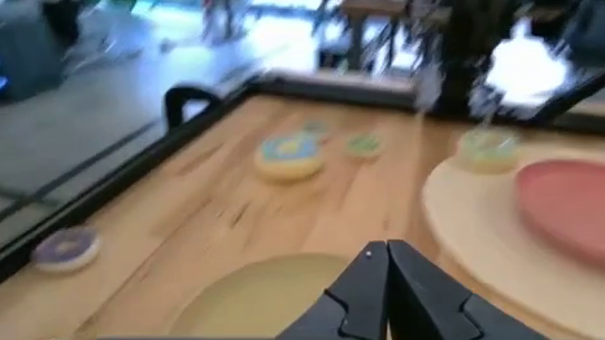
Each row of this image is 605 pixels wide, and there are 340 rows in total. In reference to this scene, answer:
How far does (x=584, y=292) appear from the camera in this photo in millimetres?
336

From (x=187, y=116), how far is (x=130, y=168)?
0.659ft

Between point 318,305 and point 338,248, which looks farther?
point 338,248

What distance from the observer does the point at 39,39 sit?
3.255 meters

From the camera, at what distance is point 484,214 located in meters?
0.443

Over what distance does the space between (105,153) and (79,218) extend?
2.213m

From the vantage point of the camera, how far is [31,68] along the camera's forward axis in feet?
10.552

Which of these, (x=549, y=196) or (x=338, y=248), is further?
(x=549, y=196)

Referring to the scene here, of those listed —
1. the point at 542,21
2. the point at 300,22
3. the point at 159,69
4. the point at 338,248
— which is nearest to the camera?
the point at 338,248

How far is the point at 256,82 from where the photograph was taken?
0.812 m

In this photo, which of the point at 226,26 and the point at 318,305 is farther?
the point at 226,26

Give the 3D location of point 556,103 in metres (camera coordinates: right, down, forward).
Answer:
(0.415, -0.110, 0.648)

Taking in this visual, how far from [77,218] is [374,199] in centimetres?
31.0

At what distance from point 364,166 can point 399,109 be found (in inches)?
8.69

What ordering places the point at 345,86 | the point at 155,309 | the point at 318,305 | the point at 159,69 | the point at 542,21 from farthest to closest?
1. the point at 159,69
2. the point at 345,86
3. the point at 542,21
4. the point at 155,309
5. the point at 318,305

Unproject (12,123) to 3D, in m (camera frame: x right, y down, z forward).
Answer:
(-1.799, -0.283, 2.846)

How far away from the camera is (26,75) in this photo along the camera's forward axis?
317.4 cm

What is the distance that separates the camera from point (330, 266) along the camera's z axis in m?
0.355

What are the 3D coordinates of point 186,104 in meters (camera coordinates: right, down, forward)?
(-0.183, -0.104, 0.703)

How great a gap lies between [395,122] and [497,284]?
1.239ft

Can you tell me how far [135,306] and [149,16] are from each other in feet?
18.279

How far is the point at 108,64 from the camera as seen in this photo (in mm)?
3993

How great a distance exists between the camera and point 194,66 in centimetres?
393.5
